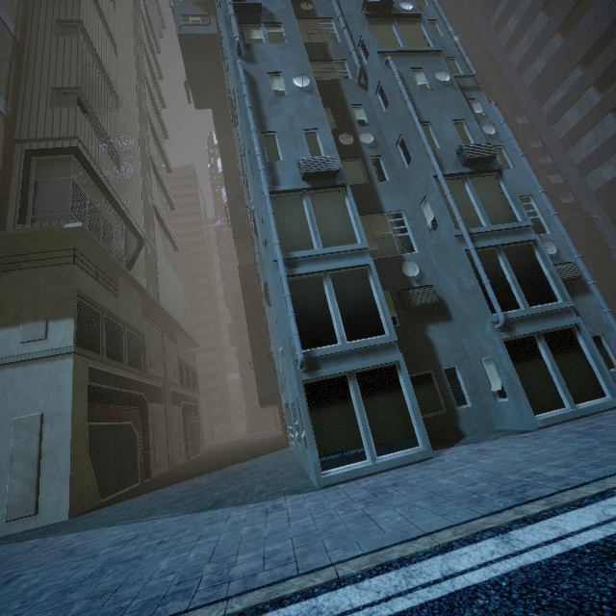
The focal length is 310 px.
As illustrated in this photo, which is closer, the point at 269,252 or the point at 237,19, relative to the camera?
the point at 269,252

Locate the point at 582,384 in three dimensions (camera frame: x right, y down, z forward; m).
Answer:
(8.06, 2.24, 9.03)

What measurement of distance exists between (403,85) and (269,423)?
1991 inches

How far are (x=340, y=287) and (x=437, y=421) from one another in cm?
514

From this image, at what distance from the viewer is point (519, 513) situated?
395 centimetres

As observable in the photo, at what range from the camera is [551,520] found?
372cm

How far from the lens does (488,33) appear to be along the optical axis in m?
31.2

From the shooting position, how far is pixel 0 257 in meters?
13.8

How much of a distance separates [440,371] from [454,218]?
5.24 meters

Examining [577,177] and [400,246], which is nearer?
[400,246]

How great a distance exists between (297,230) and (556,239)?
35.5 ft

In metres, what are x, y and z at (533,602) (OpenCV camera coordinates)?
(1.82, 2.37, 2.48)

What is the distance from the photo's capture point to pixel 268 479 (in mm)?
9820

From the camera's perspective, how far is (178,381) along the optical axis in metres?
27.5

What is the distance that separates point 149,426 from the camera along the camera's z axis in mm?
19344

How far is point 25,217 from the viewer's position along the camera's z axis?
49.5 feet

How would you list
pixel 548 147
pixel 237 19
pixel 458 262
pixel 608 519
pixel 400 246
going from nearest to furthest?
pixel 608 519 → pixel 458 262 → pixel 400 246 → pixel 237 19 → pixel 548 147

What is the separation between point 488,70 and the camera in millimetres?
30141

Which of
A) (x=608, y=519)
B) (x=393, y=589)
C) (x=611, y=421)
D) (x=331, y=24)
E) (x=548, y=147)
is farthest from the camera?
(x=548, y=147)

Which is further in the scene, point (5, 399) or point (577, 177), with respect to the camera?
point (577, 177)

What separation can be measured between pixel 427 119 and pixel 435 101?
3.80 ft

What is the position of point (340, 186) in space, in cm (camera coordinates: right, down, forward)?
(108, -409, 1034)

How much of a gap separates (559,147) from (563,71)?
594 centimetres
